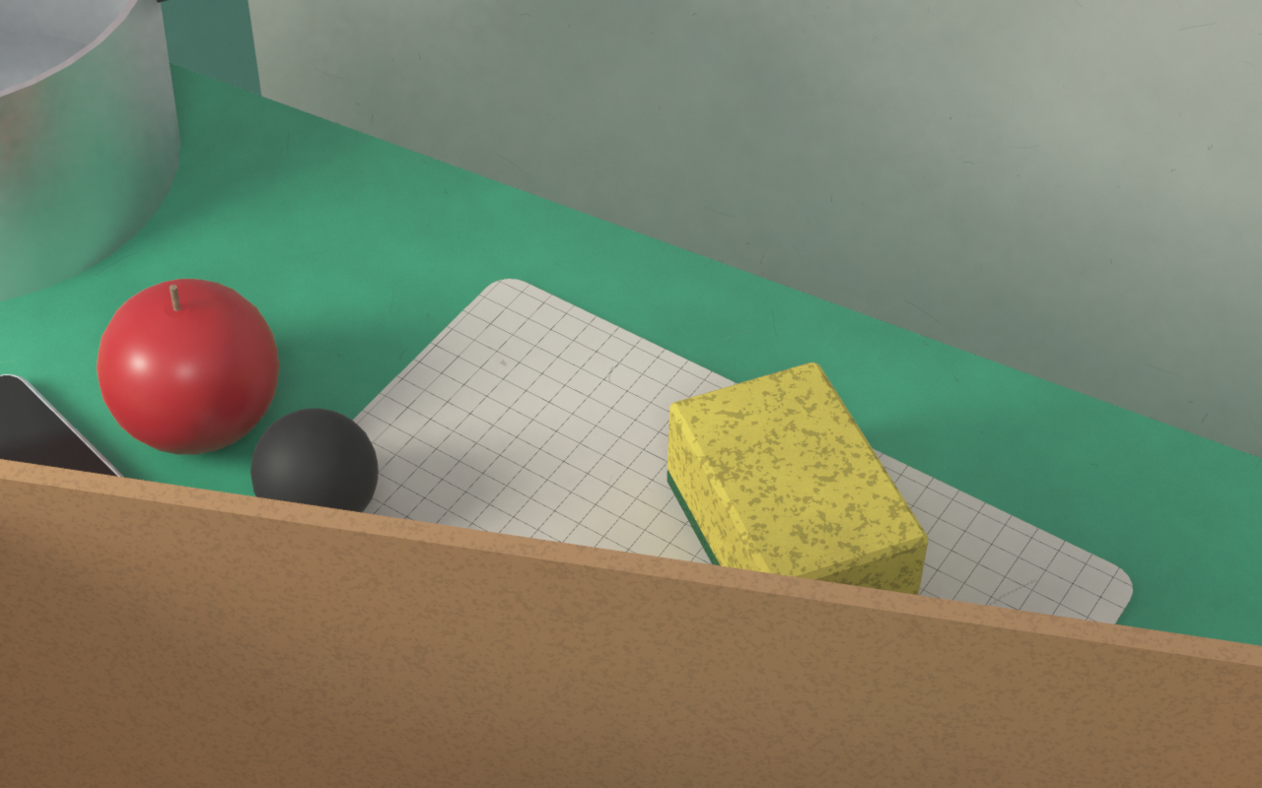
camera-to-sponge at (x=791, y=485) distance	71cm
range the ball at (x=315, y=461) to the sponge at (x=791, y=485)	16cm
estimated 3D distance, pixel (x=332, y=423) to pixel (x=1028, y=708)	28cm
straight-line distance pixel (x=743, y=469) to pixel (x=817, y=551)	4cm
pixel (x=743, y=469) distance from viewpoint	71cm
